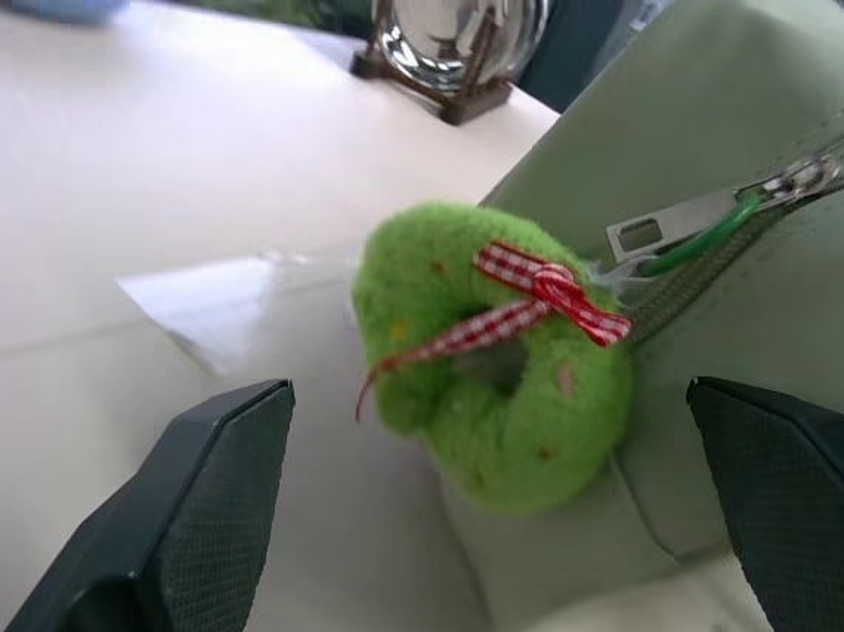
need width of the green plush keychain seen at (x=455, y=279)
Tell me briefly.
About 6.7 cm, judging by the image.
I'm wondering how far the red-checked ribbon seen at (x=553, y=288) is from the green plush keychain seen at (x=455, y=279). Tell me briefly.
I get 2.1 cm.
